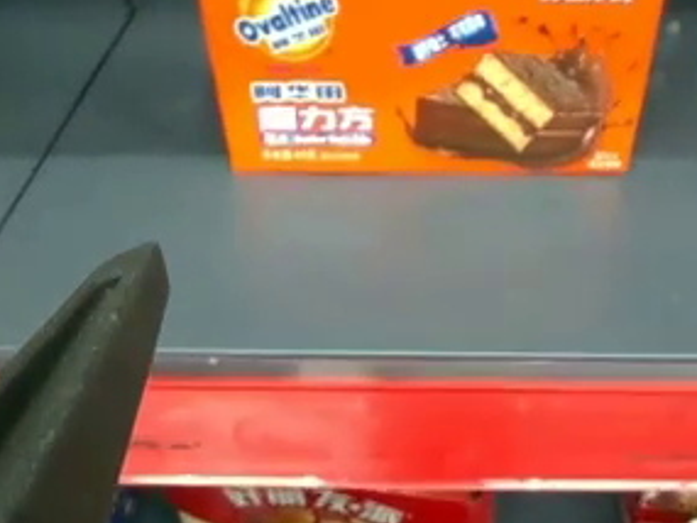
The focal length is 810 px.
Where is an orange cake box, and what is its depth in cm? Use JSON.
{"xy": [429, 32], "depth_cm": 32.4}
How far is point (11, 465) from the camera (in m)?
0.081
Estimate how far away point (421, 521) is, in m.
0.588
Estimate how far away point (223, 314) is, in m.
0.290
